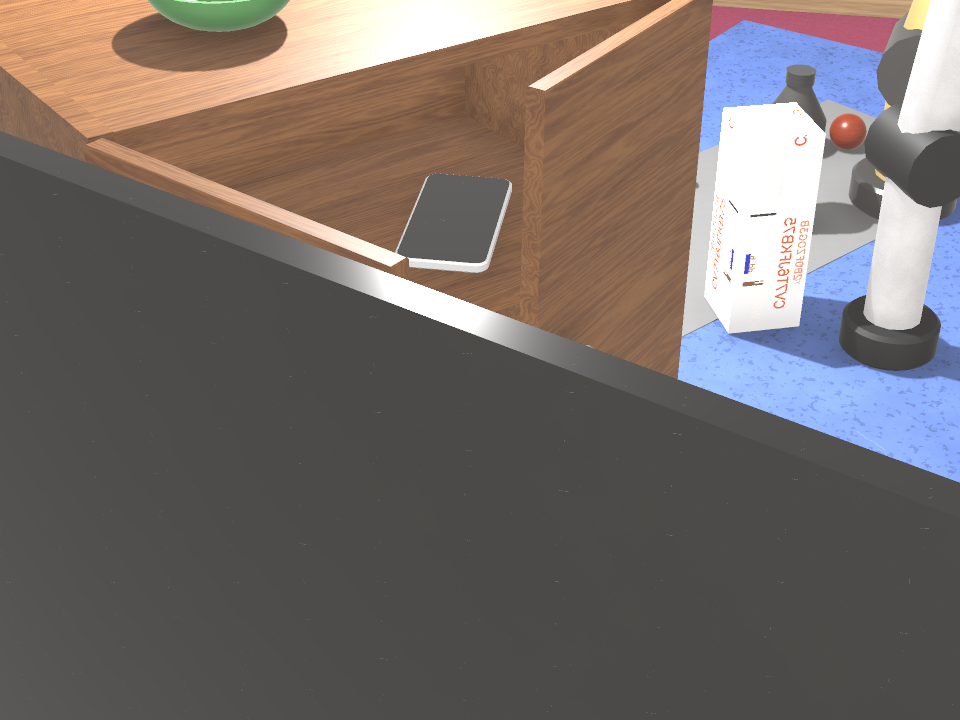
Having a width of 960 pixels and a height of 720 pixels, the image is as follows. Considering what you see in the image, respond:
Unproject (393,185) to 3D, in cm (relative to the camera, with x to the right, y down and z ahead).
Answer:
(-7.1, -14.2, 129.4)

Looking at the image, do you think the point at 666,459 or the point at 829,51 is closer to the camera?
the point at 666,459

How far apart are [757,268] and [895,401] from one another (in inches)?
6.95

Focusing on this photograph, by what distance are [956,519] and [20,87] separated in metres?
0.643

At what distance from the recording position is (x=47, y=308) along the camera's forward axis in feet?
2.749

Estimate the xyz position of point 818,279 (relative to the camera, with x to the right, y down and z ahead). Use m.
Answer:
(0.342, -0.081, 1.604)

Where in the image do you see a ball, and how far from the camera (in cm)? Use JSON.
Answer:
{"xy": [848, 131], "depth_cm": 183.4}

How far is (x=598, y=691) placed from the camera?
716mm

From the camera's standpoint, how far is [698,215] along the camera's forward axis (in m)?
1.717

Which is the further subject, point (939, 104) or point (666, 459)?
point (939, 104)

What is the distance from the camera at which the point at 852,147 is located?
1.846 metres

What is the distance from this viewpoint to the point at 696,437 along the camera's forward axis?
0.616 m

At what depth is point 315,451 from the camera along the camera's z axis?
0.759 meters

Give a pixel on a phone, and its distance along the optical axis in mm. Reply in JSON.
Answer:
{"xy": [455, 223], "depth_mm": 1221}

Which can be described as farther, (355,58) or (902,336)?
(902,336)

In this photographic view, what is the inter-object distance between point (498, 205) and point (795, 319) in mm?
403

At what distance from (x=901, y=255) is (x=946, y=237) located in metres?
0.296

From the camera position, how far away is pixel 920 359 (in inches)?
57.34

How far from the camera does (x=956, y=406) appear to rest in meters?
1.414
